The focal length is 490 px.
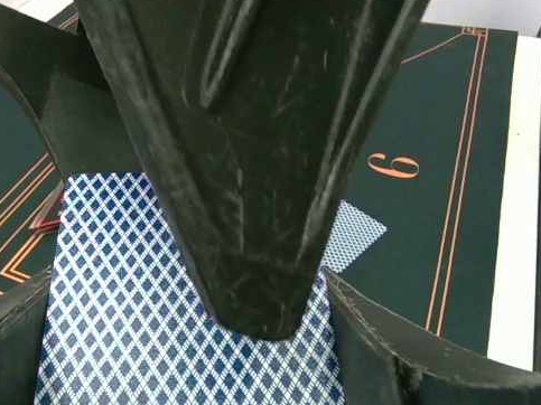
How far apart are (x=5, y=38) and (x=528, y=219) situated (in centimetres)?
39.7

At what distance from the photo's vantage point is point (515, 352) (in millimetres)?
328

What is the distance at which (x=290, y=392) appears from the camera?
3.85 inches

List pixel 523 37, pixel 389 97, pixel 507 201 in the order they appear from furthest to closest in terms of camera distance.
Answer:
pixel 523 37 → pixel 389 97 → pixel 507 201

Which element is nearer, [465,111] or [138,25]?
[138,25]

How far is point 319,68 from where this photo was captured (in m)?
0.070

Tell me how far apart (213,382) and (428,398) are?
4.5cm

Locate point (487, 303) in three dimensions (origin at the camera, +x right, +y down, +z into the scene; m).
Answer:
(0.149, 0.070, 0.353)

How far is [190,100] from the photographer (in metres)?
0.064

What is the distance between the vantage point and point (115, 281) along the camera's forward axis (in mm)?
107

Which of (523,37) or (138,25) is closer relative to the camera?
(138,25)

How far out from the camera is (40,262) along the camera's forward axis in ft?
1.211

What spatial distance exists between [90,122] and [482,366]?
0.415 ft

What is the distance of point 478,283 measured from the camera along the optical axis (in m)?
0.365

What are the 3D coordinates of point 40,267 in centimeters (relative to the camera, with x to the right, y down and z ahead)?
(-18.3, 5.2, 36.6)

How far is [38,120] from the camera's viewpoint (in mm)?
142

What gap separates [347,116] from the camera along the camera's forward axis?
72 mm

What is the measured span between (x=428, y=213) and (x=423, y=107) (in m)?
0.147

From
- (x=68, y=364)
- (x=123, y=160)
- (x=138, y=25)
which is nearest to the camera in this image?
(x=138, y=25)

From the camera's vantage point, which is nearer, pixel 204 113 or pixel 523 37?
pixel 204 113

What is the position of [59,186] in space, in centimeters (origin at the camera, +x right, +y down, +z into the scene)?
(-19.3, -1.5, 42.4)

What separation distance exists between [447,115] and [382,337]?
0.453 m

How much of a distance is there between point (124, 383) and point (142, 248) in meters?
0.031
